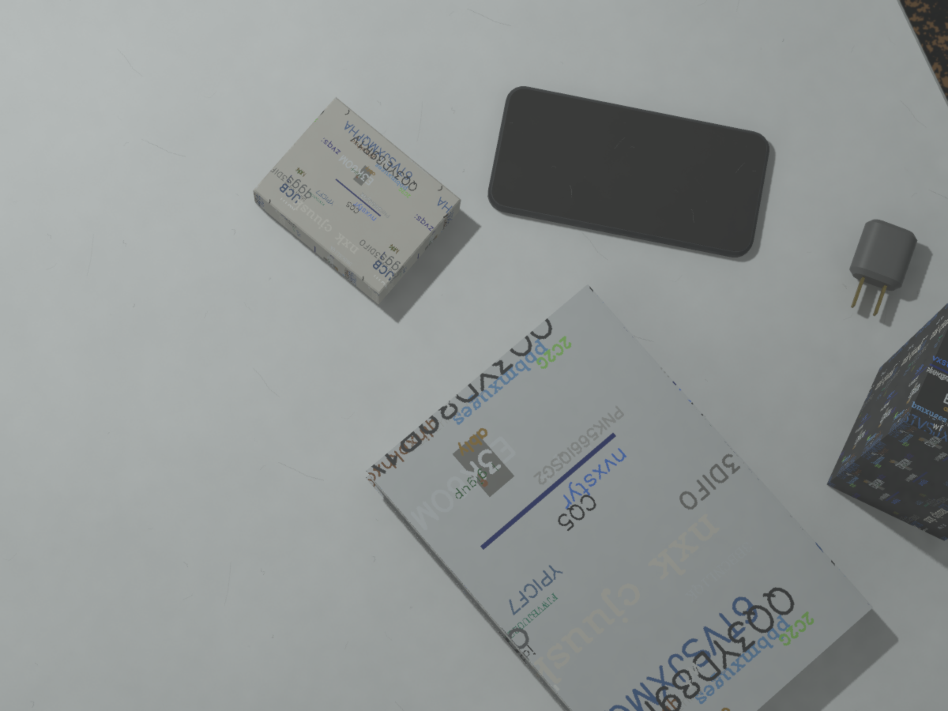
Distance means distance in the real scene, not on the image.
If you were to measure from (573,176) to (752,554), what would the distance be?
0.228 metres

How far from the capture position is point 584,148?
4.771 feet

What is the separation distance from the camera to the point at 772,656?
4.560ft

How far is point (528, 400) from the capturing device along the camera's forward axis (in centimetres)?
141.0

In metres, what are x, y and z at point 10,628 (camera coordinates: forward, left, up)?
(1.398, 0.243, -0.143)

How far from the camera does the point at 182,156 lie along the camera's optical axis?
1451 millimetres

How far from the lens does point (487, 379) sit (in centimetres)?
141.1

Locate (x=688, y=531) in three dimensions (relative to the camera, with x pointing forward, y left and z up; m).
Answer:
(1.400, -0.113, -0.092)

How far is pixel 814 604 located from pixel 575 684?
132 mm

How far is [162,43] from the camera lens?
1463 mm

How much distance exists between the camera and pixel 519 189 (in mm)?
1448

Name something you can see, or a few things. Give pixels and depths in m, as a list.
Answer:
- box [356,200]: 1.423 m
- phone [629,171]: 1.453 m

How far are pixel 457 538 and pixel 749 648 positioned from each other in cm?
16.3

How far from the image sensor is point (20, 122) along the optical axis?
1.451m

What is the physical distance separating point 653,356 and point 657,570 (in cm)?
12.1
